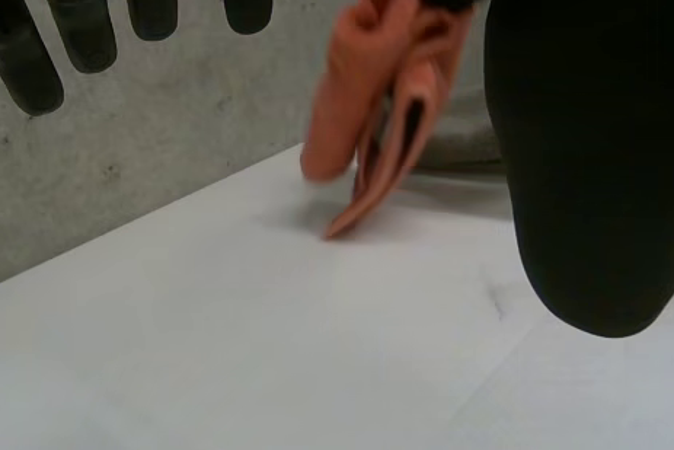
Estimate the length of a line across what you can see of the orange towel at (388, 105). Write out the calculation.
Physical size ≈ 10.9 cm
Opposite edges: (321, 86), (436, 119)
Size in pixels = √((436 - 321)² + (119 - 86)²) = 120 px
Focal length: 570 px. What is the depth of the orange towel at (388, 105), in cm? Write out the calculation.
Distance from the camera = focal length · physical size / size in pixels = 570 · 10.9 / 120 = 51.8 cm
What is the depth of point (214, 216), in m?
0.718
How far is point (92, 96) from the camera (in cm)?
71.5
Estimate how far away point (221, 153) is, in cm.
86.6
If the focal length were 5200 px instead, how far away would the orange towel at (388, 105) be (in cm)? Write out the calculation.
Distance from the camera = focal length · physical size / size in pixels = 5200 · 10.9 / 120 = 472.3 cm
